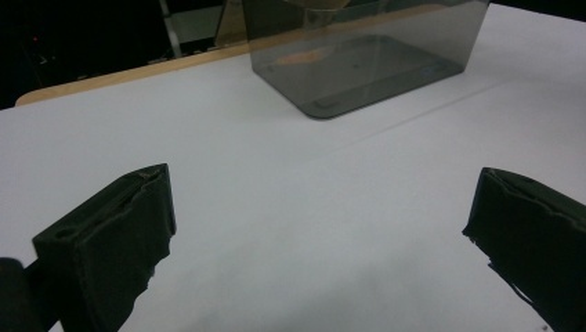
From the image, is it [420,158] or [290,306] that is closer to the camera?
[290,306]

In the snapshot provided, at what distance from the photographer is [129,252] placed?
0.225ft

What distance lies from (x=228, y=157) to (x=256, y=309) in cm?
13.3

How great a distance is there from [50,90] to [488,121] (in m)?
0.54

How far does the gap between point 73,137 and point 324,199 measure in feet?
0.82

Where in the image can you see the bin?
(360, 58)

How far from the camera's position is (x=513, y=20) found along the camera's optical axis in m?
0.50

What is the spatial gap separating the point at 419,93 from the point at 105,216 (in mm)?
329

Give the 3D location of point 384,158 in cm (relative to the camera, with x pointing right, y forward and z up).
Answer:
(7.5, 24.7, 0.7)

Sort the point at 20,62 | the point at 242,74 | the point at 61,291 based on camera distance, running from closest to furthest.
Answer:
the point at 61,291, the point at 242,74, the point at 20,62

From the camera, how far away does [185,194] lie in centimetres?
22.5

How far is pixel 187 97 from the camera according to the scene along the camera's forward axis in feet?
1.11

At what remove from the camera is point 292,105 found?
12.42 inches

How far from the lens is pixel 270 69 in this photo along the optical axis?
334 millimetres

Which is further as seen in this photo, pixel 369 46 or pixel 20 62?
pixel 20 62

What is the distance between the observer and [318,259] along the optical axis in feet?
0.59

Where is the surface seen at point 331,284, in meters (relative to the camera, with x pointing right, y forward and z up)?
(0.021, 0.167, -0.066)

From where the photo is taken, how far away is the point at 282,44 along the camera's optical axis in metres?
0.29
